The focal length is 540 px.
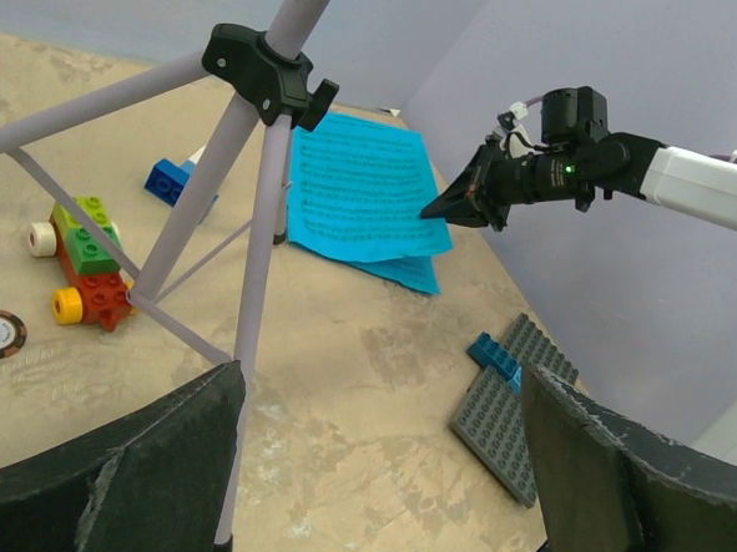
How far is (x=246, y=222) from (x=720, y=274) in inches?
24.46

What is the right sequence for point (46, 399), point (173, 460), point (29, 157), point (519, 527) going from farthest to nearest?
1. point (519, 527)
2. point (46, 399)
3. point (29, 157)
4. point (173, 460)

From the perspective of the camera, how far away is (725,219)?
0.46 m

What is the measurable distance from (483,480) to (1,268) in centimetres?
48.5

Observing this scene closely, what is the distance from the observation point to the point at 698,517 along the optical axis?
0.06 m

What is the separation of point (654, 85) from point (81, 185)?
2.395 ft

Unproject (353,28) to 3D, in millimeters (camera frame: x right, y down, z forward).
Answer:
(-21, -377, 821)

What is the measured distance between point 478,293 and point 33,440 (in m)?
0.59

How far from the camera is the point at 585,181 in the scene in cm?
55.7

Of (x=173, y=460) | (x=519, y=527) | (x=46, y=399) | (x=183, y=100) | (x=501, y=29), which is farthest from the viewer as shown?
(x=501, y=29)

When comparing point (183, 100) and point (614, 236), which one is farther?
point (614, 236)

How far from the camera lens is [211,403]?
123 millimetres

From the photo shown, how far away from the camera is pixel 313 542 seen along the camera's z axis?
42.7cm

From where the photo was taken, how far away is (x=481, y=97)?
929 mm

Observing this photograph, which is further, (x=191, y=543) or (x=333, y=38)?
(x=333, y=38)

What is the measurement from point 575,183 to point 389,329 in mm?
268

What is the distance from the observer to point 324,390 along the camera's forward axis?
0.53 m

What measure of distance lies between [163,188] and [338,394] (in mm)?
268

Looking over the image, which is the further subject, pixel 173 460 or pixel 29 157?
pixel 29 157

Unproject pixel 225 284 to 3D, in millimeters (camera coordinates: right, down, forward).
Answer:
(-139, 9, 537)

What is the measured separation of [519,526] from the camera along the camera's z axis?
0.56 m

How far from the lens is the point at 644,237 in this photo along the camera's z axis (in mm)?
757

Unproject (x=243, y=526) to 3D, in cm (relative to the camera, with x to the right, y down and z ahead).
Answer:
(-9.3, 18.8, 40.5)
